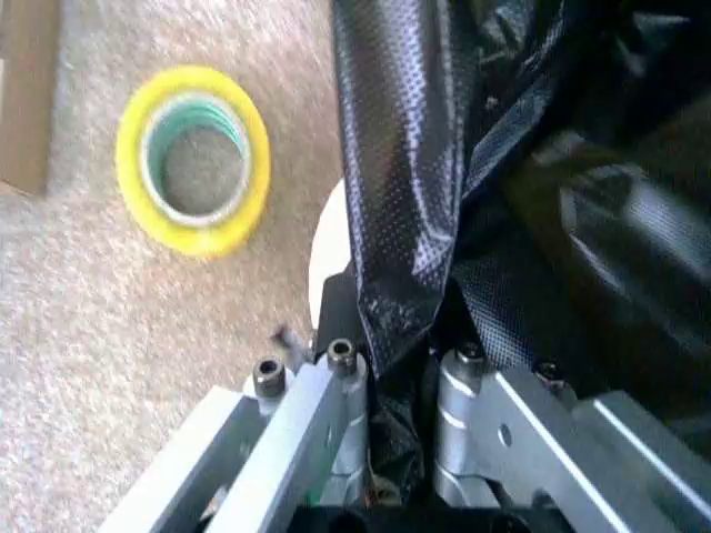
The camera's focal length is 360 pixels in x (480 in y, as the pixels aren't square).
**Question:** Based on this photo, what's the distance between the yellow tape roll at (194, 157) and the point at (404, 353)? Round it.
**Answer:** 12 inches

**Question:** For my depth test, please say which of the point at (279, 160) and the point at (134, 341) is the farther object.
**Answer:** the point at (279, 160)

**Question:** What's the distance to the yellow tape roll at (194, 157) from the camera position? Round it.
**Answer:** 14 inches

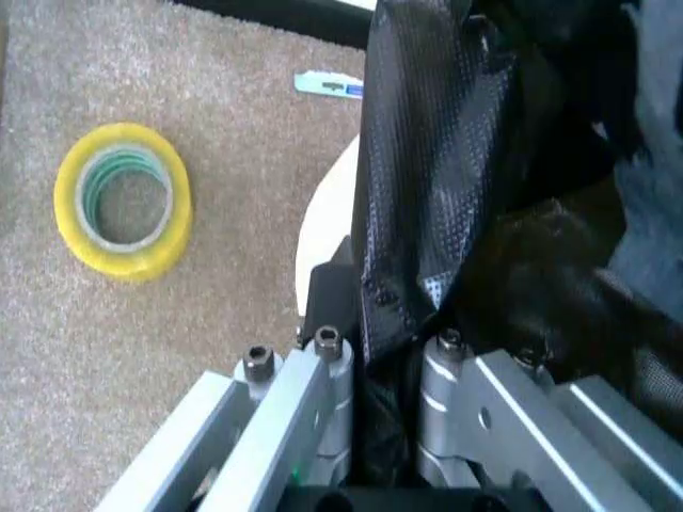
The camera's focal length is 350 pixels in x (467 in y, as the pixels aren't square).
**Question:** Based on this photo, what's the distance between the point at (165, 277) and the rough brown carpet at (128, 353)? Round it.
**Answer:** 3 inches

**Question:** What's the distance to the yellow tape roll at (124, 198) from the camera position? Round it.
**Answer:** 15 inches

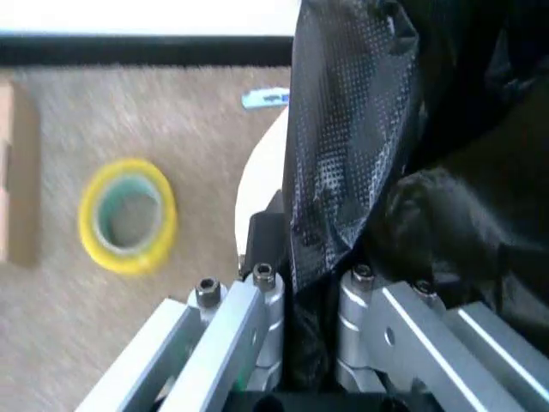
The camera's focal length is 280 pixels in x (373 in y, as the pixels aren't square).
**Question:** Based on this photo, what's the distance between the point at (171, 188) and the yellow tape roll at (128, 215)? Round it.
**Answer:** 3 inches

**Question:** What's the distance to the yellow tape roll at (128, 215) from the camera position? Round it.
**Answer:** 17 inches

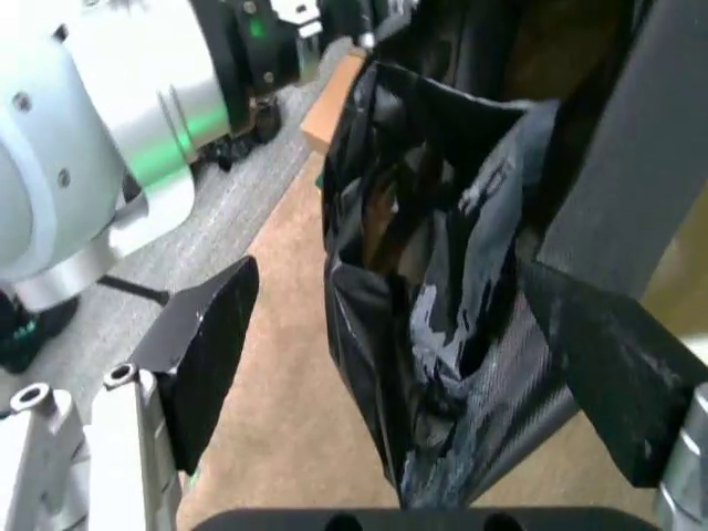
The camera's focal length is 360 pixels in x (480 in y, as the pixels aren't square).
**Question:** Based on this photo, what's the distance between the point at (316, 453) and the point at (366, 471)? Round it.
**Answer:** 4 inches

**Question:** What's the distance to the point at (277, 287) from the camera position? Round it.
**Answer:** 30 inches

